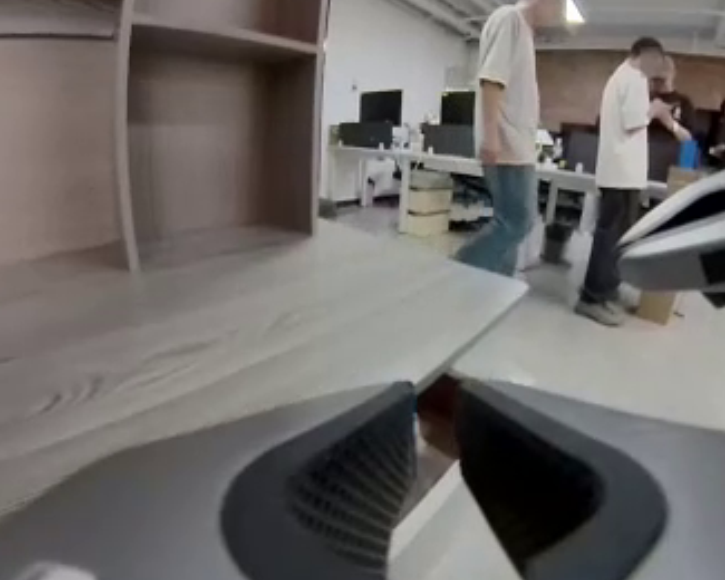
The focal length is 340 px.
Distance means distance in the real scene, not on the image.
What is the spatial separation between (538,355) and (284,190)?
134.4cm

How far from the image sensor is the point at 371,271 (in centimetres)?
40.0

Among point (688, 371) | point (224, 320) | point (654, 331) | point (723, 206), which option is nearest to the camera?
point (723, 206)

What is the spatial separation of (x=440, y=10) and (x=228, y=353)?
16.198 ft

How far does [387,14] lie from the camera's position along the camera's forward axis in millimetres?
3317

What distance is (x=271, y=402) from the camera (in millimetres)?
209

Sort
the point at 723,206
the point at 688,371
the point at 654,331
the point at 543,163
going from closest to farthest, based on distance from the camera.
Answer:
the point at 723,206 → the point at 688,371 → the point at 654,331 → the point at 543,163

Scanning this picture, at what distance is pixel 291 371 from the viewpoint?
23.7 centimetres

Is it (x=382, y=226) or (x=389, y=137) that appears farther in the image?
(x=382, y=226)

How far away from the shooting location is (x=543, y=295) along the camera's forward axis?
6.329ft

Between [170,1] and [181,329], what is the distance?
17.83 inches

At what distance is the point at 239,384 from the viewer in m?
0.22

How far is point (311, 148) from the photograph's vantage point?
46.8 cm

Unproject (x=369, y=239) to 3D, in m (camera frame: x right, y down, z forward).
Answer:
(0.009, -0.077, 0.516)

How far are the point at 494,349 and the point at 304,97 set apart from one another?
137.0cm

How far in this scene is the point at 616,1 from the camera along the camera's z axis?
227.3cm

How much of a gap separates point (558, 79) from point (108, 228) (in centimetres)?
546.4

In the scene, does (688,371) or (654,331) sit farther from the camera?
(654,331)

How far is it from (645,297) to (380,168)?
3.43 meters

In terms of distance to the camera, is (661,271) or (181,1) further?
(181,1)

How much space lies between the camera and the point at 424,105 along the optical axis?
14.062 ft

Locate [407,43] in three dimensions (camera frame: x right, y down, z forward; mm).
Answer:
(507, -3258, 3674)

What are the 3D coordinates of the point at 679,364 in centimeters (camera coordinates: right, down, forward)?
(144.6, 43.1, 118.2)
